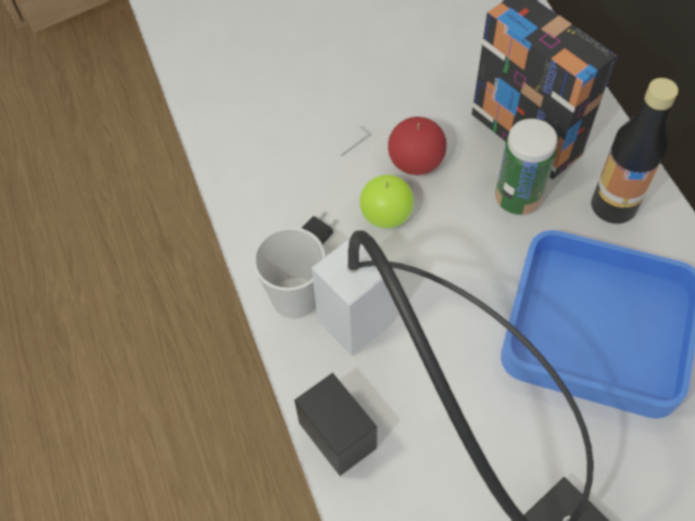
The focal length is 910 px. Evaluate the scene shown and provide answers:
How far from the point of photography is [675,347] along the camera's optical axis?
43.27 inches

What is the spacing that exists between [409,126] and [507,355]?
329 millimetres

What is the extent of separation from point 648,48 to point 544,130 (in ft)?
1.911

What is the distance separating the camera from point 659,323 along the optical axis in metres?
1.115

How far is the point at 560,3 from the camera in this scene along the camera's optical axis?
5.944 ft

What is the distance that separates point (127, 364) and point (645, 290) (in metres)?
1.298

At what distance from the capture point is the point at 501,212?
120.3cm

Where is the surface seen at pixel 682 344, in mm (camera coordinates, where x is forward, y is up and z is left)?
(1099, -100, -399)

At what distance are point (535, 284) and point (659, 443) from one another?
0.235 m

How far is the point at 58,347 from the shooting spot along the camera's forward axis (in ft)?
6.882

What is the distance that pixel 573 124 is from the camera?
1.131 m

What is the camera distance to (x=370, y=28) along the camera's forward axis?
53.91 inches

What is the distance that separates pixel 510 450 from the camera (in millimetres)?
1044

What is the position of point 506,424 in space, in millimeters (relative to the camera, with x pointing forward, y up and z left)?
(1059, -191, -184)

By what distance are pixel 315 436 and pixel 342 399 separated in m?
0.058

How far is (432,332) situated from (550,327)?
0.142 meters

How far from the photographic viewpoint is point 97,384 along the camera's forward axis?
2.050 metres

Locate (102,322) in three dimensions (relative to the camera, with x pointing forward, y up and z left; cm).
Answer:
(212.7, -14.8, 58.1)
